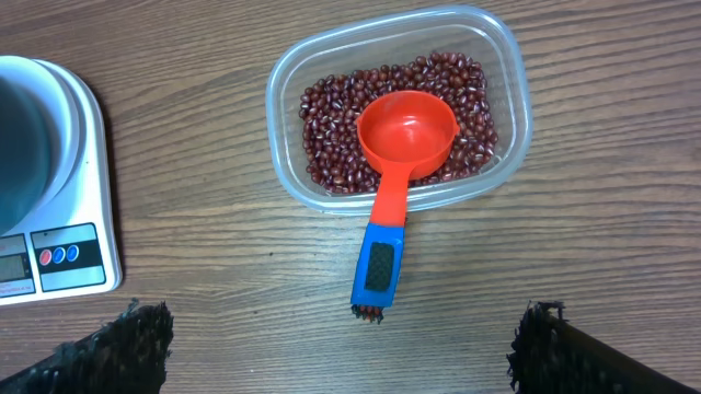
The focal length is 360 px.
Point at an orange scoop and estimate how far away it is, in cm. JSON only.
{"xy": [408, 125], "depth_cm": 26.0}
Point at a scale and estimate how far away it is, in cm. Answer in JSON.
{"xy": [59, 257], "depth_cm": 31.4}
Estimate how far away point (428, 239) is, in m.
0.279
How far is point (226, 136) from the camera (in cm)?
31.4
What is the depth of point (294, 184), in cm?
22.5
